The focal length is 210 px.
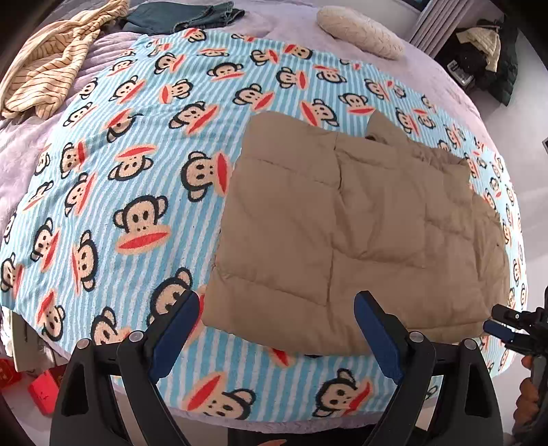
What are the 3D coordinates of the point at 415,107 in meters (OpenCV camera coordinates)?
(0.381, -0.342, 0.405)

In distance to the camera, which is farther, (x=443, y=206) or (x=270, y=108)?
(x=270, y=108)

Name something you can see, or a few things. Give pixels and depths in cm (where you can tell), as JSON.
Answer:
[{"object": "knitted cream pillow", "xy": [360, 31]}, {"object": "tan quilted jacket", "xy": [370, 233], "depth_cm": 20.2}, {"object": "lilac bedcover", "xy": [20, 147]}, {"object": "monkey-print blanket", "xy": [144, 191], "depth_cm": 23.3}, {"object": "dark blue garment", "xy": [181, 17]}, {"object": "striped cream garment", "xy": [51, 69]}]

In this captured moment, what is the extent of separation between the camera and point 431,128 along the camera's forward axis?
0.392 metres

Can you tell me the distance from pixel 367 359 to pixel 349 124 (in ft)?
1.256

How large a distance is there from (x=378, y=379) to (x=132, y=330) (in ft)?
0.958

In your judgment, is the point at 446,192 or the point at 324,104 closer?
the point at 446,192

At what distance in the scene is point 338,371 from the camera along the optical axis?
18.9 cm

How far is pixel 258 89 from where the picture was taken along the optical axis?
1.087ft

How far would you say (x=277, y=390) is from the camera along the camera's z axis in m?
0.177

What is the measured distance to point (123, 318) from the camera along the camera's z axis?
0.589ft

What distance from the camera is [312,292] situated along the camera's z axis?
0.599ft

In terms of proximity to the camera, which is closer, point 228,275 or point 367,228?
point 228,275

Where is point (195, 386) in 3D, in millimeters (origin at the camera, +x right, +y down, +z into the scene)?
(-85, 160, 166)

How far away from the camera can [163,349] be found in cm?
6.4

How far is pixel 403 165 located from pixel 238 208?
0.680 feet

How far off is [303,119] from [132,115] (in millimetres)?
307

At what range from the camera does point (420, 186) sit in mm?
216
